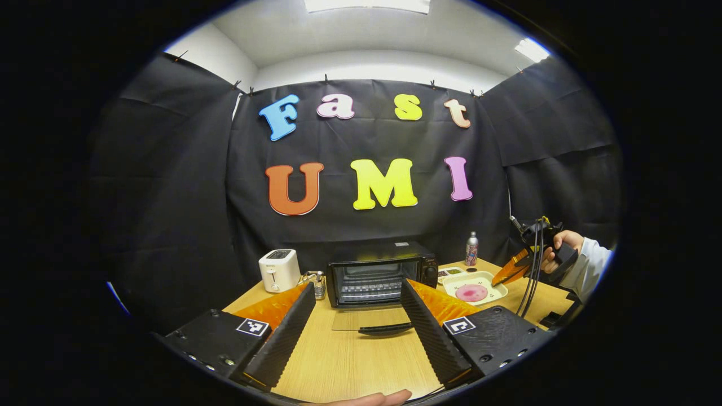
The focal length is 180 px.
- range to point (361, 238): 86 centimeters
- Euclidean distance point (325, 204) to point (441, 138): 80 centimeters
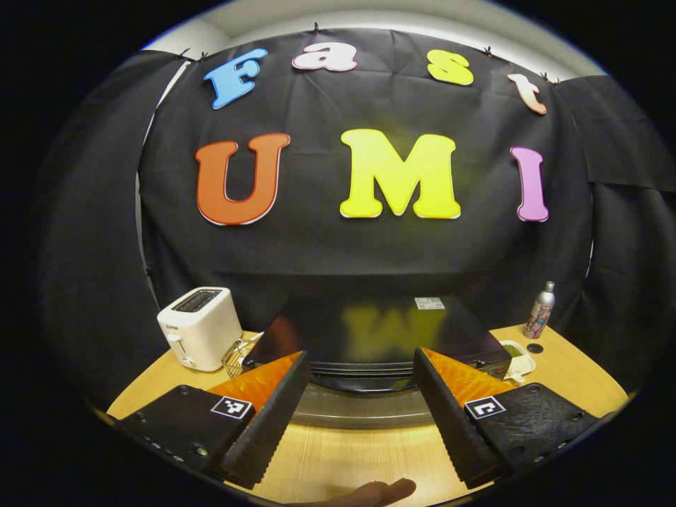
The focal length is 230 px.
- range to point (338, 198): 56 centimeters
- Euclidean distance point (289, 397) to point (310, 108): 71 centimeters
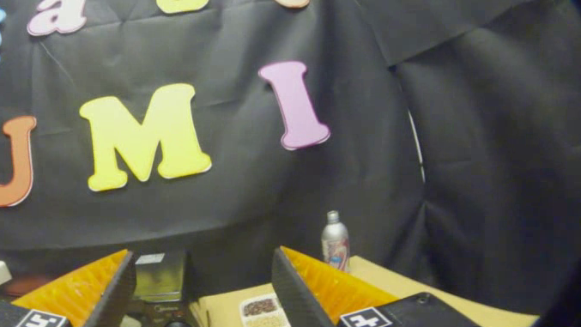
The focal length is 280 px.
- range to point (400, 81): 100 centimeters
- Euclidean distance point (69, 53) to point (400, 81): 120 centimeters
